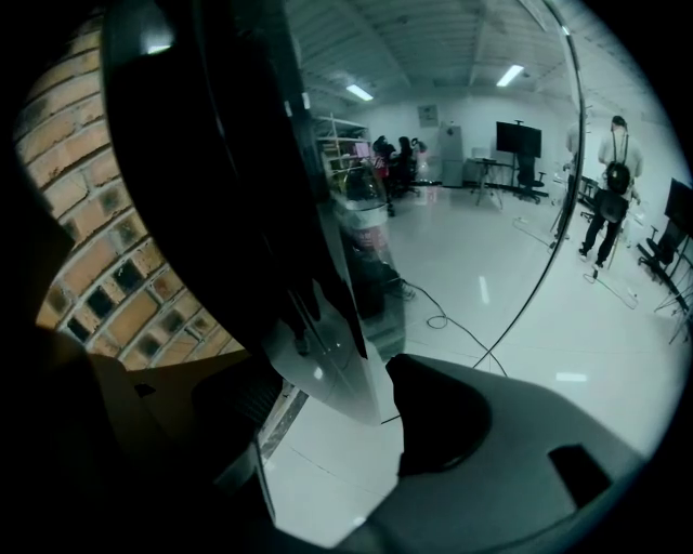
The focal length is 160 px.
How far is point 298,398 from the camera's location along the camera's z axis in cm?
61.9

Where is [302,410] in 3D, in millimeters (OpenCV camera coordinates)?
(-193, 660, 610)

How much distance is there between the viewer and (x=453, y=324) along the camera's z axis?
804 millimetres

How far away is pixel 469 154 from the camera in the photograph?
324.0 cm

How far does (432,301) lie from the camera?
96.1 cm

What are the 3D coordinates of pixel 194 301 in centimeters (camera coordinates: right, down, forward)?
(-32.7, 7.0, 28.0)

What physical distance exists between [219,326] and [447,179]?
4.582m

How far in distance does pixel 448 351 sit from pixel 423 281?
1.744 ft

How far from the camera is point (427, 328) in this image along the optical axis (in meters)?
0.828

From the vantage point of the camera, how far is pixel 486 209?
6.594 ft

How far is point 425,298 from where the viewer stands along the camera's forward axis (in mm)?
997

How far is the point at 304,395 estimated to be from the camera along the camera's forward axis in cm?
65.4

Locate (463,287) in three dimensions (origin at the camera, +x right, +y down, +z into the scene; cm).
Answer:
(84.6, 12.7, 100.0)

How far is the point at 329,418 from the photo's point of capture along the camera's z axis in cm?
57.3

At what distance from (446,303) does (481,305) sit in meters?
0.237
